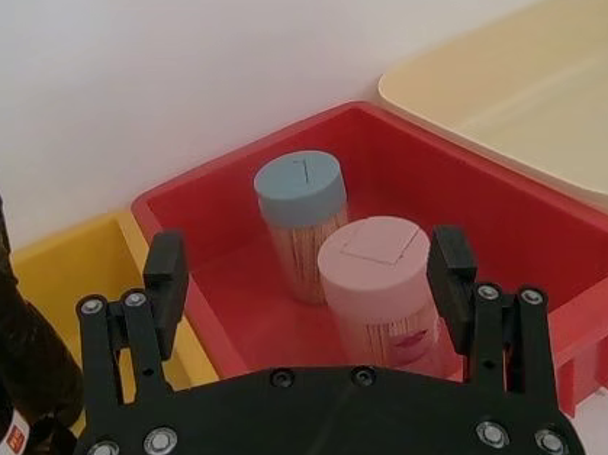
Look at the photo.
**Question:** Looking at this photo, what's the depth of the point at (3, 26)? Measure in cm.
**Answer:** 29.6 cm.

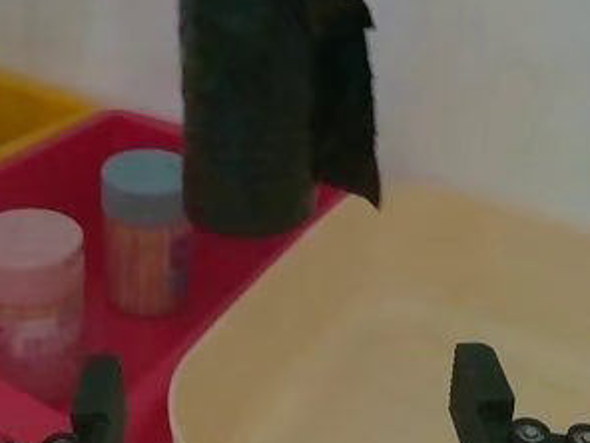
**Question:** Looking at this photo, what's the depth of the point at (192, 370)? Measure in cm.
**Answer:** 28.7 cm.

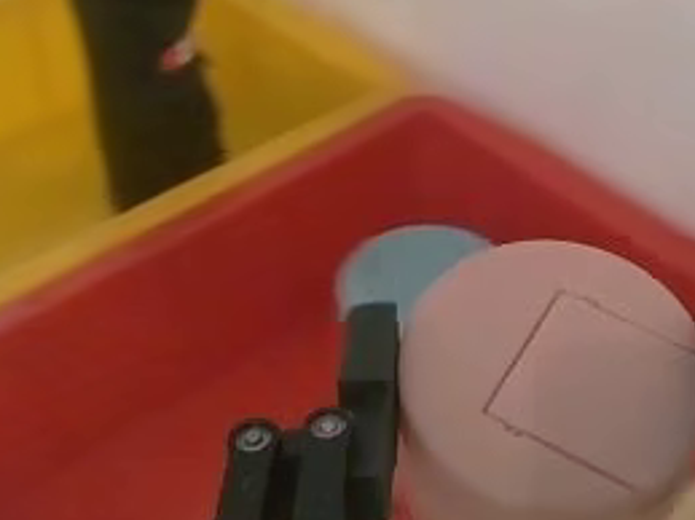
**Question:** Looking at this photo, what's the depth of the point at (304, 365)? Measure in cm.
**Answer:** 37.3 cm.

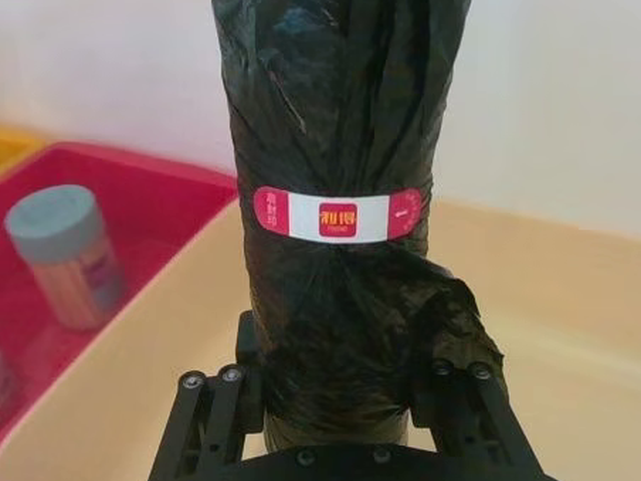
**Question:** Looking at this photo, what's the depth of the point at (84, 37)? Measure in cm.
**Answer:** 34.9 cm.

